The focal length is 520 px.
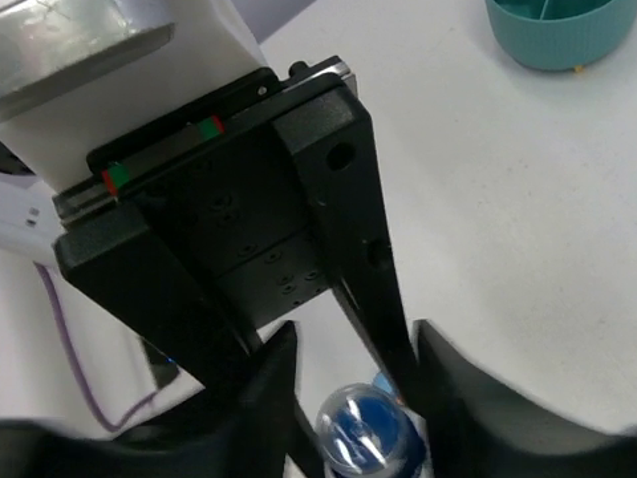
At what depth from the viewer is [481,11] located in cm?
59.7

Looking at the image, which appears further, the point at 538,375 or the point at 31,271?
the point at 31,271

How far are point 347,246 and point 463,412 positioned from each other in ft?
0.208

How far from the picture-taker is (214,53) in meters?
0.119

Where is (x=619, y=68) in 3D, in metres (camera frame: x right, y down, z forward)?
(0.305, -0.174, 0.507)

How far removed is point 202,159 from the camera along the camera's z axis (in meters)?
0.122

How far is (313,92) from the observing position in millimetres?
123

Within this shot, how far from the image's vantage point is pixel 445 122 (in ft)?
1.868

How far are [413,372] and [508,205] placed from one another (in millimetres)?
396

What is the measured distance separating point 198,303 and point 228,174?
0.034 meters

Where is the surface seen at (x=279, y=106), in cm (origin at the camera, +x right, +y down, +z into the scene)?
(-0.9, -3.0, 12.2)

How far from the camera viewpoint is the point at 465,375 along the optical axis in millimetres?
97

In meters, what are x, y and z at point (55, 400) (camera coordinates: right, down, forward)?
(-0.324, 0.199, 0.662)

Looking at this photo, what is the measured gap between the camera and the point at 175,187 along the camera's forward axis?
125 mm

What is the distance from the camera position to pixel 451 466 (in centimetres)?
8.3

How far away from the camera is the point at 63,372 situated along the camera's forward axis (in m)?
0.671

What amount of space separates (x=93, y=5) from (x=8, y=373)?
0.761 meters

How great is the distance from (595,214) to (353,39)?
366 millimetres

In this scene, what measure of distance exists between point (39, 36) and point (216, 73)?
4.8 centimetres

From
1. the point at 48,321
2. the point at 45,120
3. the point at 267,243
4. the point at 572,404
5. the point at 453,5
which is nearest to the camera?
the point at 45,120

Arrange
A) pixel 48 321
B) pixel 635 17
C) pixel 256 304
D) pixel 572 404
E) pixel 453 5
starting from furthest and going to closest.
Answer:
1. pixel 48 321
2. pixel 453 5
3. pixel 635 17
4. pixel 572 404
5. pixel 256 304

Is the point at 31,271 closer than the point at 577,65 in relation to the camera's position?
No

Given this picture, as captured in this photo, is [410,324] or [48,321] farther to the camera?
[48,321]
